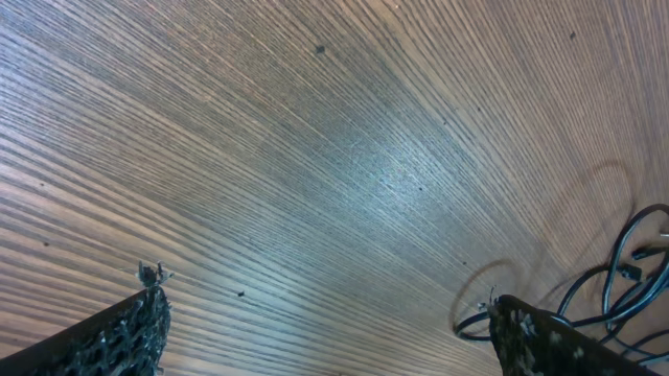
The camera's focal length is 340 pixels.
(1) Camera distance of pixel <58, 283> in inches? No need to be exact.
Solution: The camera is 7 in from pixel <58, 283>.
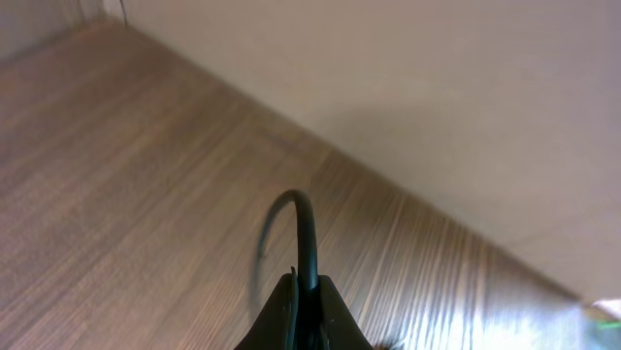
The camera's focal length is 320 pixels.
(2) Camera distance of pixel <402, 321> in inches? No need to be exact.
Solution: The camera is 14 in from pixel <402, 321>.
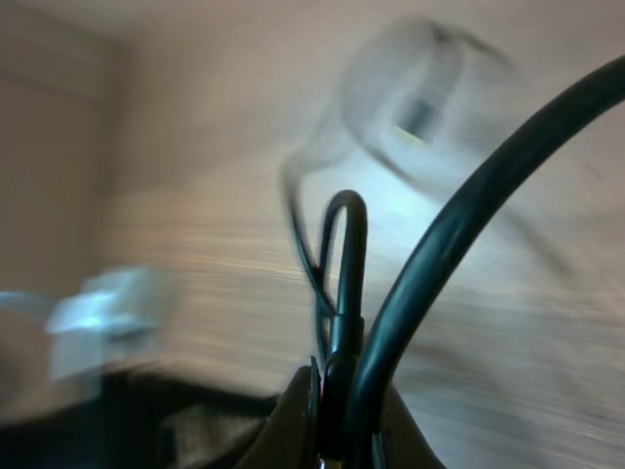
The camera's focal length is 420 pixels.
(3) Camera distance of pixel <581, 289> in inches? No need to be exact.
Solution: The camera is 8 in from pixel <581, 289>.
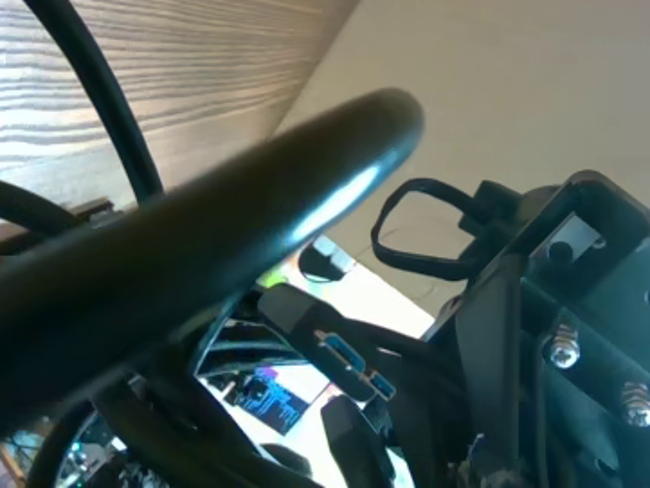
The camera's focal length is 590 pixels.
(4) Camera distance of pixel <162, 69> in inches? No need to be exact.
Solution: The camera is 19 in from pixel <162, 69>.
